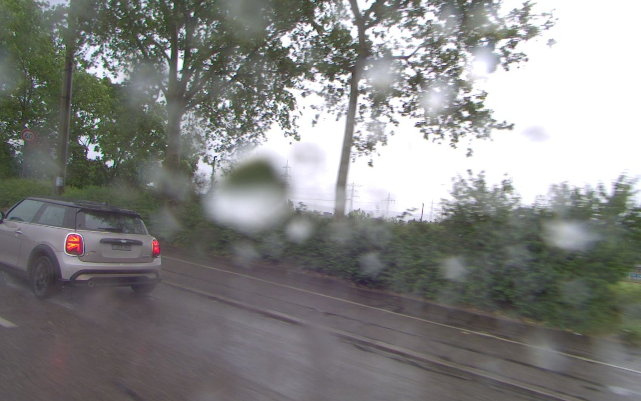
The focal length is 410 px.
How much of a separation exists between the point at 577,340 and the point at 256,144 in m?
12.1

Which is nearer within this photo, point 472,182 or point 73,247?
point 73,247

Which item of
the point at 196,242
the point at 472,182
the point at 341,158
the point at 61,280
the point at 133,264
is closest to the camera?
the point at 61,280

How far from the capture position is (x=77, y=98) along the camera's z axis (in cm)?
2664

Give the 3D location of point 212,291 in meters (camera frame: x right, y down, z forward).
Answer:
(-2.13, 1.75, 8.29)

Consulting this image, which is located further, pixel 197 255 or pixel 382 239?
pixel 197 255

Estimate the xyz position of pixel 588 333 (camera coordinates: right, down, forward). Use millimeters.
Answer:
(5253, 2497, 7631)

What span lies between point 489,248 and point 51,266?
27.3 feet

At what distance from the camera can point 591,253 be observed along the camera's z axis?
26.4 ft

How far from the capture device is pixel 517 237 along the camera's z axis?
851 cm

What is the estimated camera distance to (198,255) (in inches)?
530

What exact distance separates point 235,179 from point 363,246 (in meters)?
10.9

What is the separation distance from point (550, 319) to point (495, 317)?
1.07m

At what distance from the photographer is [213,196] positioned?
52.1ft

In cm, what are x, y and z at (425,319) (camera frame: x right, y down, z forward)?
(250, 271, 953)

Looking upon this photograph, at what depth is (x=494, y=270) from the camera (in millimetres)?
8878

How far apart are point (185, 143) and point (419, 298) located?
15.4 m

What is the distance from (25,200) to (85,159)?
1537cm

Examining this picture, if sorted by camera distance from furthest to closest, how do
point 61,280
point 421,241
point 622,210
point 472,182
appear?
point 421,241
point 472,182
point 622,210
point 61,280

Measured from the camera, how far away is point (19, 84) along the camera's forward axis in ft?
84.2

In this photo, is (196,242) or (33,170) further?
(33,170)

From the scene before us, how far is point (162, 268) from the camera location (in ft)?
21.6

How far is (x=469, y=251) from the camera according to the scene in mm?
9342
